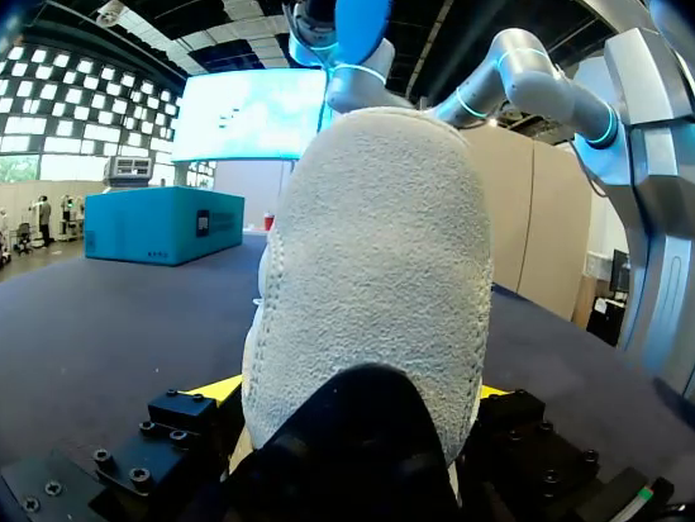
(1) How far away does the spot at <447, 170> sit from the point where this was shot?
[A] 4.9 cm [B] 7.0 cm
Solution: [B]
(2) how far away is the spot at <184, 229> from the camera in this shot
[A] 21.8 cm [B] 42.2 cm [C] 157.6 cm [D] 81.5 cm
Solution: [B]
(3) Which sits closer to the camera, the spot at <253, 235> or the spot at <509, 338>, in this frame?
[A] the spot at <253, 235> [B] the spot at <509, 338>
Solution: [B]
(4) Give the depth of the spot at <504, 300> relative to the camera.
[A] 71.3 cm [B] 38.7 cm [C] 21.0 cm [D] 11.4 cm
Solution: [B]
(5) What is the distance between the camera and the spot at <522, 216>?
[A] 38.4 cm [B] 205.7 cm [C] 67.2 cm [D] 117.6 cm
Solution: [B]
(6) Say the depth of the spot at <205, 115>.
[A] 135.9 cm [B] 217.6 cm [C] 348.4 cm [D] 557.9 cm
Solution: [A]
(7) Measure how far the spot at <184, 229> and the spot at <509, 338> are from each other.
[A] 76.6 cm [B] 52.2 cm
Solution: [B]
